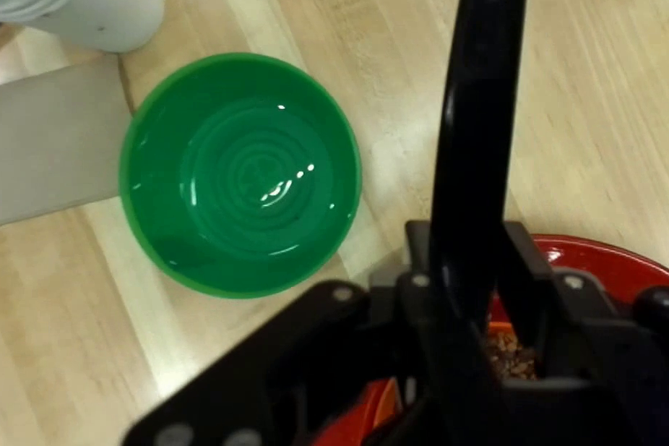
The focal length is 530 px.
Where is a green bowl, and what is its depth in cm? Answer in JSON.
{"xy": [242, 172], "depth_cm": 30.0}
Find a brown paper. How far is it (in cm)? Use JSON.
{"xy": [14, 147], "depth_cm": 32.0}
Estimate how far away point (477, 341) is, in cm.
9.6
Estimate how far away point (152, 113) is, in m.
0.265
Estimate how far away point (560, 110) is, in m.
0.301
